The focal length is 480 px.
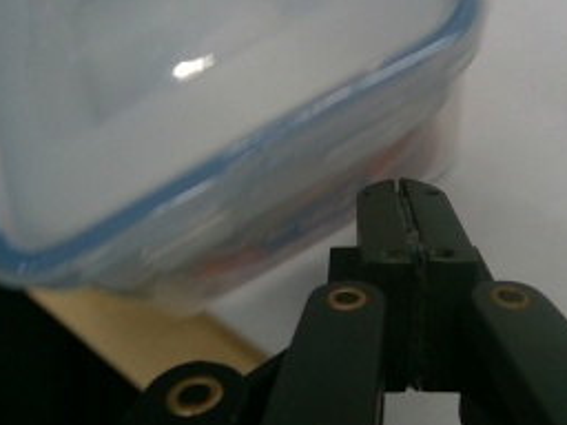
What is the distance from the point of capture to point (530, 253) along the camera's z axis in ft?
0.484

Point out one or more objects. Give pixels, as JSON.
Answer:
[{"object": "box", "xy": [196, 94]}]

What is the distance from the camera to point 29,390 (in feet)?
0.646

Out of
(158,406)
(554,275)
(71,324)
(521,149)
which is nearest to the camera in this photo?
(158,406)

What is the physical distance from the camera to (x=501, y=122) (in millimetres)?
169

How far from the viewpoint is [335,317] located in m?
0.068

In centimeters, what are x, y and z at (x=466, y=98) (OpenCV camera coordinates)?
(7.0, -4.4, 17.6)

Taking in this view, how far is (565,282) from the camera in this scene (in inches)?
5.48

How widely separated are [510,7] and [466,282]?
0.163 m

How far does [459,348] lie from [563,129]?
0.411ft

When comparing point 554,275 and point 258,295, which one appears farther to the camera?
point 258,295

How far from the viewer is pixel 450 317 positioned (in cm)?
7.5

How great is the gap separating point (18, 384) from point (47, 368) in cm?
1.2

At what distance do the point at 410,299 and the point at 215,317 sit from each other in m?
0.107

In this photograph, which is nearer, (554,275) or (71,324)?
(554,275)

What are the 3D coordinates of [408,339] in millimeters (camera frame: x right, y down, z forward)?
(21, 21, 78)

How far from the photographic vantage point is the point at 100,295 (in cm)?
18.9

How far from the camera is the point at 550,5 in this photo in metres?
0.182
